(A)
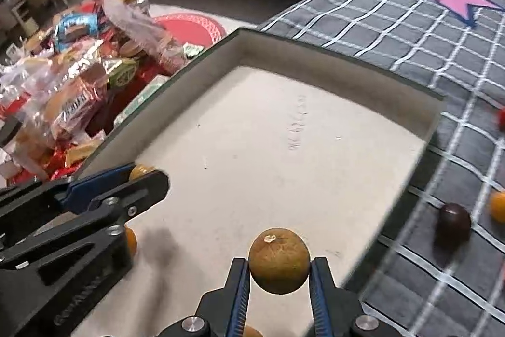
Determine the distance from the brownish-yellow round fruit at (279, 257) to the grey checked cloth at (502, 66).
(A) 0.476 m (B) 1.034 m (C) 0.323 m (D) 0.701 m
C
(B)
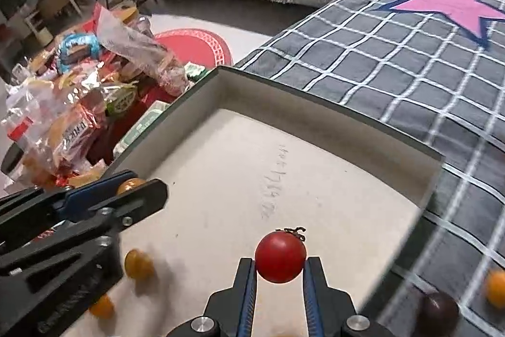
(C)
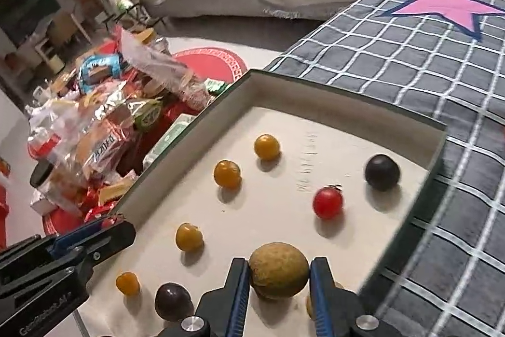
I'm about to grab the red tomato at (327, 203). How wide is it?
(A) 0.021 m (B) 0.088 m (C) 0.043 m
A
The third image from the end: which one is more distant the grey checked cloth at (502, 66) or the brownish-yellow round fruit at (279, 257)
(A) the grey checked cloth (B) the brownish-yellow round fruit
A
